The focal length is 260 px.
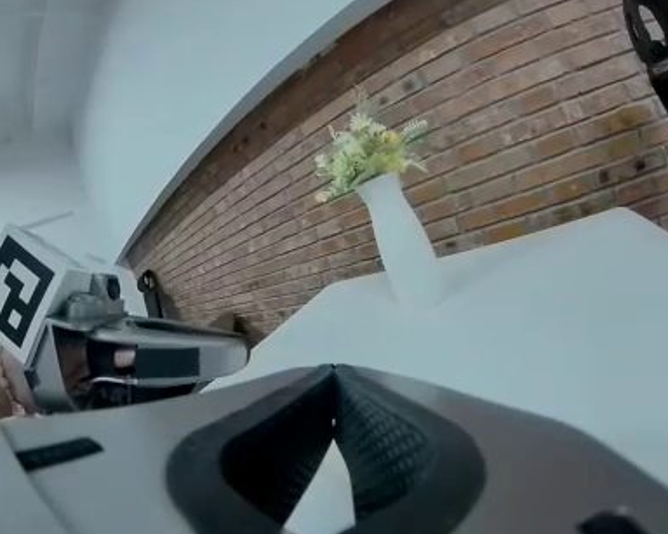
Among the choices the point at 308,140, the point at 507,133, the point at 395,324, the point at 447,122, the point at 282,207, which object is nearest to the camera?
the point at 395,324

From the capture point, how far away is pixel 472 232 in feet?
2.264

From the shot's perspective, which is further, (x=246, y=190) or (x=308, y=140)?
(x=246, y=190)

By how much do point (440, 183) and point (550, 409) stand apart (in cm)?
63.0

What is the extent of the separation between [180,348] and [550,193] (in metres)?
0.792

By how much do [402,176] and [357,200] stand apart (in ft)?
0.567

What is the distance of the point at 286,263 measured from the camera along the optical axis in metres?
1.128

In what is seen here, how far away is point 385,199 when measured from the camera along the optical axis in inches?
16.32

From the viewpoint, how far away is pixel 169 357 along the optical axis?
5.88 inches

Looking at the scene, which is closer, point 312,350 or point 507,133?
point 312,350

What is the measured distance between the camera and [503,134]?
546 millimetres

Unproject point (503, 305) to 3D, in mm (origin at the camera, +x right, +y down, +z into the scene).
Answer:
(243, 60, 343)

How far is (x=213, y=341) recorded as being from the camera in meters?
0.170

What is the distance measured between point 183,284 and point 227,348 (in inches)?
75.77

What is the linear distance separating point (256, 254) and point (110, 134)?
1.548 meters

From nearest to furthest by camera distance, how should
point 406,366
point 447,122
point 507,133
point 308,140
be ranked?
point 406,366 < point 507,133 < point 447,122 < point 308,140

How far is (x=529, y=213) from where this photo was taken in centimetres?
58.9

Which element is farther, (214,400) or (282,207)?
(282,207)

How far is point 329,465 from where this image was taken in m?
0.222

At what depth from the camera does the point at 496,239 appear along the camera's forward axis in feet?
2.169

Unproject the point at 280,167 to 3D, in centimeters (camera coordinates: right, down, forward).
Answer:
(-20.4, -37.5, 94.3)

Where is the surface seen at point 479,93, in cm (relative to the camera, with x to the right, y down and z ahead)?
(37.4, -43.3, 53.1)

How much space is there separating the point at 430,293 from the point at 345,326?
0.182 m
